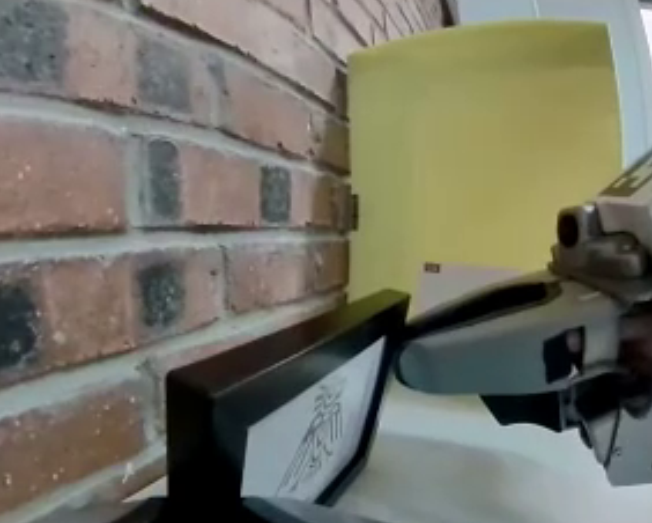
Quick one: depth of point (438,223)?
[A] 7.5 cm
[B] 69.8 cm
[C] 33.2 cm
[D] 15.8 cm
[C] 33.2 cm
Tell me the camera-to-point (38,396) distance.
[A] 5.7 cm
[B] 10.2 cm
[B] 10.2 cm
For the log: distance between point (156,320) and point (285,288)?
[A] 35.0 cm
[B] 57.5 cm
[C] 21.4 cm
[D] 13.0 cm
[D] 13.0 cm
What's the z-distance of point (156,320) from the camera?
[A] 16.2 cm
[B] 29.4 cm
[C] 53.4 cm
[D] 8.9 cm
[A] 16.2 cm
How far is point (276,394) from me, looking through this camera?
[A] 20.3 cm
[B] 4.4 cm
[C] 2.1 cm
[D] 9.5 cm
[D] 9.5 cm
